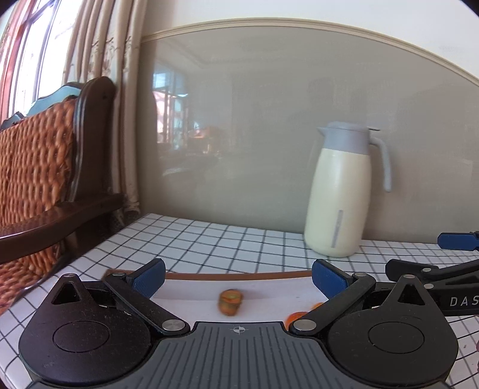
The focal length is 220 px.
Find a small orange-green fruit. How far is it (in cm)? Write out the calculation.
Location: (230, 301)
Opposite edges: (218, 298), (240, 305)
Size in the image = √((240 − 218)² + (305 − 298)²) = 23 px
Actual size ≈ 2.9 cm
Distance = focal length × actual size / size in the image = 220 × 2.9 / 23 = 27.7 cm
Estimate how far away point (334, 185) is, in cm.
40.1
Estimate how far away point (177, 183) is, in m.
0.617
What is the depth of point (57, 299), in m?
0.061
